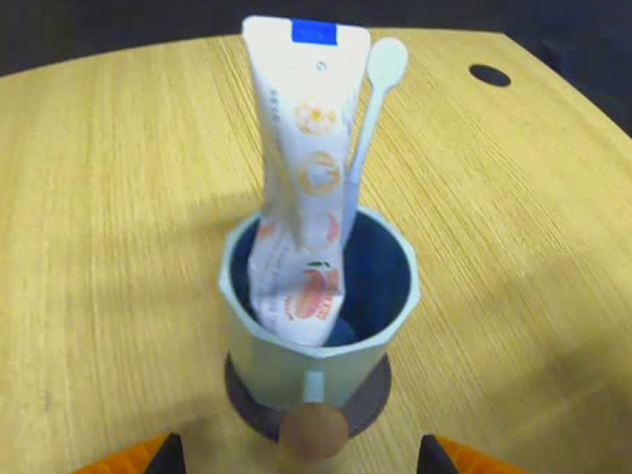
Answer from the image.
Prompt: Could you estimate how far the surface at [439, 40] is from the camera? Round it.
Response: 57 cm

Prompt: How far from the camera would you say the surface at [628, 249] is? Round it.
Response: 39 cm

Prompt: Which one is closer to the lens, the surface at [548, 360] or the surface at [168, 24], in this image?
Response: The surface at [548, 360]

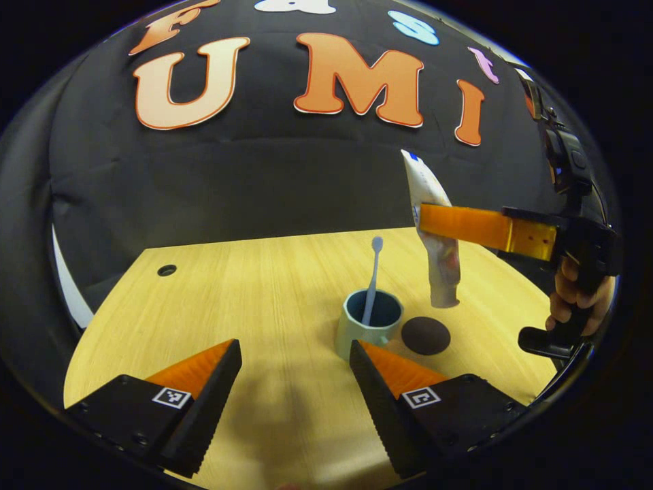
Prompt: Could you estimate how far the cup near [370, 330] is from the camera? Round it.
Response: 23 cm

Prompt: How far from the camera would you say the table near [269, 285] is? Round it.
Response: 43 cm

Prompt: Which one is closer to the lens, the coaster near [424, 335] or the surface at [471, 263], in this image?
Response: The coaster near [424, 335]

